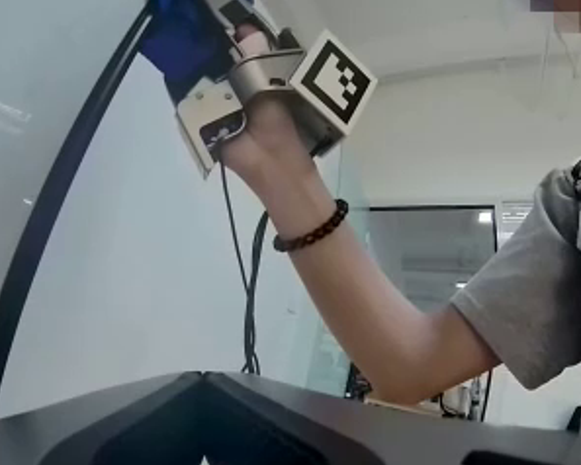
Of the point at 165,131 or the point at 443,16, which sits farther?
the point at 443,16

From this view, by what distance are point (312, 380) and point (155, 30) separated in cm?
159.4

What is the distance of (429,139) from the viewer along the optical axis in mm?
2273

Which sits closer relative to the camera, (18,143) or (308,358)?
(18,143)

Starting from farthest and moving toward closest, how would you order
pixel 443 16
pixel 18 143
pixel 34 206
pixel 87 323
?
pixel 443 16
pixel 87 323
pixel 18 143
pixel 34 206

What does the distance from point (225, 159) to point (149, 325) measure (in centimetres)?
52.2

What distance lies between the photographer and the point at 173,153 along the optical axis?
654mm

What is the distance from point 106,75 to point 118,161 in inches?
16.95

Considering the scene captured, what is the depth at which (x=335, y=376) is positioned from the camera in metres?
1.796

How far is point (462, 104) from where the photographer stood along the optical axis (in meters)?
2.219

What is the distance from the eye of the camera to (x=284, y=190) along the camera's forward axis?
0.825 ft

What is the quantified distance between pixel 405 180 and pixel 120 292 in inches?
86.34

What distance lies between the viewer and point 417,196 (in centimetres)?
221.5

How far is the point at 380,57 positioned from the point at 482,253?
10.886ft

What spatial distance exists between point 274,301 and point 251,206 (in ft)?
1.353

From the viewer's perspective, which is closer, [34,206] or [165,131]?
[34,206]

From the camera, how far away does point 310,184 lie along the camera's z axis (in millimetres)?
254

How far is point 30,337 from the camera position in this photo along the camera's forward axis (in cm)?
35.8

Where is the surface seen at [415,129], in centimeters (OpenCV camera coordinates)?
(102.8, -80.7, 232.9)

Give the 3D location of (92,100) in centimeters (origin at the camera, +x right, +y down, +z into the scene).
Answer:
(-12.4, -8.8, 15.2)

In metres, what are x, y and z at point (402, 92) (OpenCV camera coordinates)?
(0.992, -1.173, 2.426)

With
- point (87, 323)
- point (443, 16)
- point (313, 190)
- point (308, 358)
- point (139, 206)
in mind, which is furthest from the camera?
point (443, 16)

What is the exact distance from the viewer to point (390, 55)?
7.343 ft
